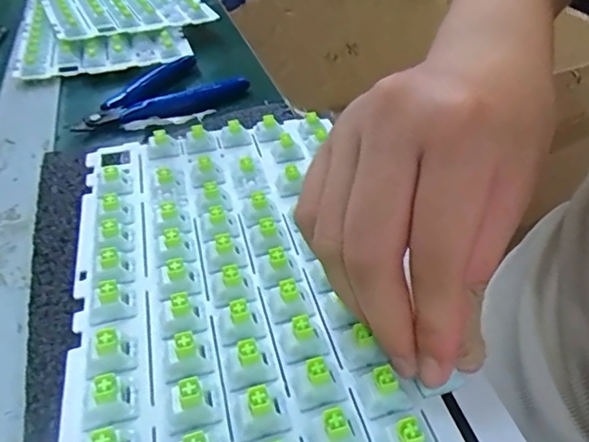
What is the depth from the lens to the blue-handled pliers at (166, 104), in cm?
37.6
